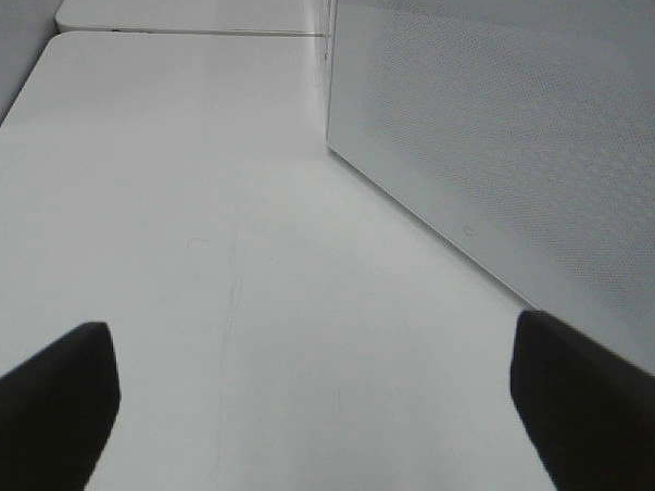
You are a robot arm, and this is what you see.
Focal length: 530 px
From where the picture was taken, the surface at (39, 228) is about 46.3 centimetres away.
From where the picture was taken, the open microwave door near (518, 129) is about 34.9 centimetres away.
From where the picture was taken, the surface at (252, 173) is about 51.7 centimetres away.
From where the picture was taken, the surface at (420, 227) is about 48.0 centimetres away.
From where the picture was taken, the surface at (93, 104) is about 57.4 centimetres away.
